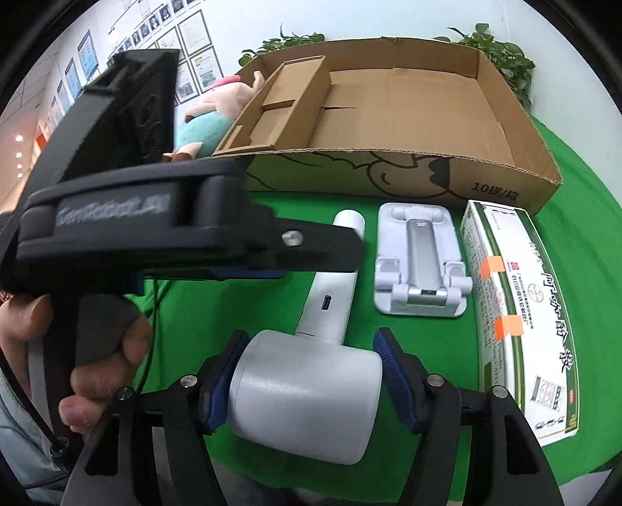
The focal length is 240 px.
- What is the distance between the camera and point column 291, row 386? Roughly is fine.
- 3in
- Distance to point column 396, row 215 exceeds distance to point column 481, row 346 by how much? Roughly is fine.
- 3in
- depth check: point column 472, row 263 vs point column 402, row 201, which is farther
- Point column 402, row 201
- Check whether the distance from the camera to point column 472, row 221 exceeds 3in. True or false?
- True
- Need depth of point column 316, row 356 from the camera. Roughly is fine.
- 4in
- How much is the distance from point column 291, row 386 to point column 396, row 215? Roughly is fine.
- 6in
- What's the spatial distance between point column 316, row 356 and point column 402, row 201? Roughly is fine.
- 7in
